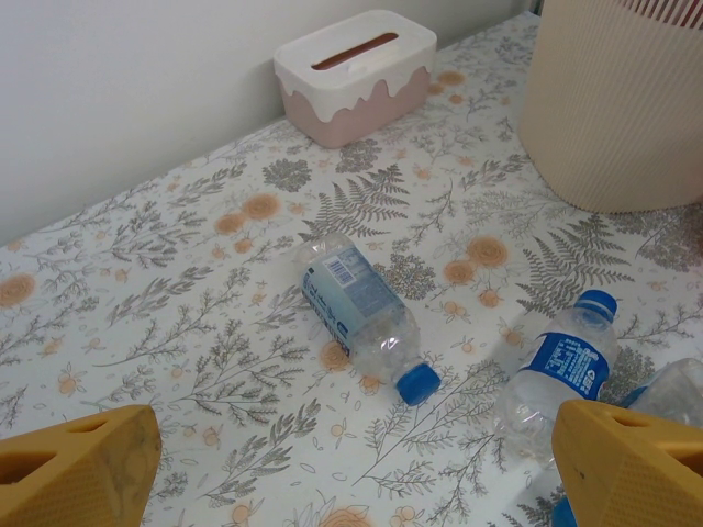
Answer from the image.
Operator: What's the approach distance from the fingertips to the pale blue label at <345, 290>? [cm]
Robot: around 24.3 cm
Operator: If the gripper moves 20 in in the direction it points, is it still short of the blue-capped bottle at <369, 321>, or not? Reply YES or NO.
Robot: NO
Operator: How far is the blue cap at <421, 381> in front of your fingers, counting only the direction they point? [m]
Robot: around 0.187 m
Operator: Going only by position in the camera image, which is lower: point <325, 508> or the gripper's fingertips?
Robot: point <325, 508>
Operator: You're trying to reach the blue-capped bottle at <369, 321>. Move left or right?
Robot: right
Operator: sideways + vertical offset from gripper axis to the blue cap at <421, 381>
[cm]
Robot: right by 5.2 cm / down by 14.8 cm
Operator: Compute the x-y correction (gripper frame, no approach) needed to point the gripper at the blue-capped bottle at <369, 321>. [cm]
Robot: right by 1.4 cm / down by 11.5 cm
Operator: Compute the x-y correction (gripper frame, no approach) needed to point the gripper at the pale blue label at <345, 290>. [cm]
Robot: left by 0.6 cm / down by 10.1 cm
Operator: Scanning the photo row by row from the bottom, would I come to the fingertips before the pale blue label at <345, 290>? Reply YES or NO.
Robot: YES
